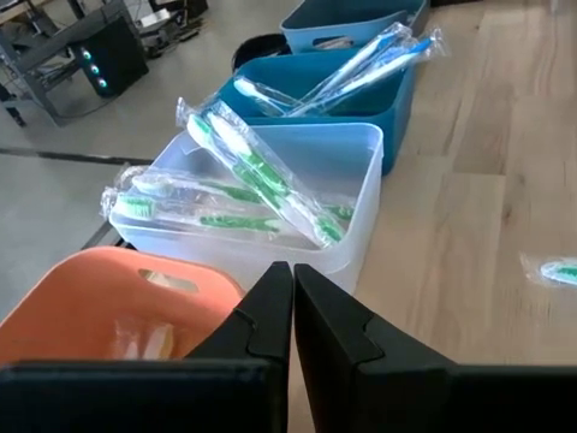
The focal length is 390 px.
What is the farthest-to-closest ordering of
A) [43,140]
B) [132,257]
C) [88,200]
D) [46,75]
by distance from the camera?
[46,75] > [43,140] > [88,200] > [132,257]

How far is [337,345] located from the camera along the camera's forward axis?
6.6 centimetres

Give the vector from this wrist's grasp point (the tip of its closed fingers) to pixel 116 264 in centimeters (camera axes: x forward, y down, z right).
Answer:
(12.8, 1.0, -11.0)

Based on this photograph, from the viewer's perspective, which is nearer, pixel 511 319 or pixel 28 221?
pixel 511 319

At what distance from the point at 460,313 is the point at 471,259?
43mm

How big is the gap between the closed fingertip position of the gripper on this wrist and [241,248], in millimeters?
137

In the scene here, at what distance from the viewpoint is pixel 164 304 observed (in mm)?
248

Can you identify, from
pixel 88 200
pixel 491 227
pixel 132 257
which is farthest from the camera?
pixel 88 200

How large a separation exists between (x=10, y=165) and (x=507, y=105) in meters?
3.473

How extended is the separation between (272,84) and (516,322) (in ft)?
1.091

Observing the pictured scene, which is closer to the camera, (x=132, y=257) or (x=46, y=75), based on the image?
(x=132, y=257)

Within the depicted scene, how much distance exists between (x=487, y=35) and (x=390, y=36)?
19.9 centimetres

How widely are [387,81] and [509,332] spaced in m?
0.241

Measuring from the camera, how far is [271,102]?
392 millimetres

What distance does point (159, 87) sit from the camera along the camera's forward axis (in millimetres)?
3257

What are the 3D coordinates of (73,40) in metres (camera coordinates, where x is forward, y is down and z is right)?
(3.186, -1.517, -1.846)

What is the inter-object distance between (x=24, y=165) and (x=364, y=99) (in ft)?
10.485

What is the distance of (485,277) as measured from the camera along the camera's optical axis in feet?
0.842

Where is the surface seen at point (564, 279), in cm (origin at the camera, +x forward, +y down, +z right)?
(24.3, 3.7, 16.2)

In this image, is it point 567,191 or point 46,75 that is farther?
point 46,75

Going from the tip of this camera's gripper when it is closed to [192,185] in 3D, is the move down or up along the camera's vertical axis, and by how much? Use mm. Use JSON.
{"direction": "up", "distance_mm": 44}

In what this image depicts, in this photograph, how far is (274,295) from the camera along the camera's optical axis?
0.083 meters

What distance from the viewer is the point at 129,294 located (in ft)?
0.824

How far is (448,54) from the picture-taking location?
46.5cm

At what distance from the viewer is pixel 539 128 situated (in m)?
0.347

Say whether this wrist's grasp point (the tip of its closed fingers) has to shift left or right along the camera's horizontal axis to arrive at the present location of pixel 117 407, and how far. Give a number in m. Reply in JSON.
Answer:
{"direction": "left", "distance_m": 0.016}

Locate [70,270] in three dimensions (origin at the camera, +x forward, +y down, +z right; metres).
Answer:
(0.236, 0.034, -0.139)
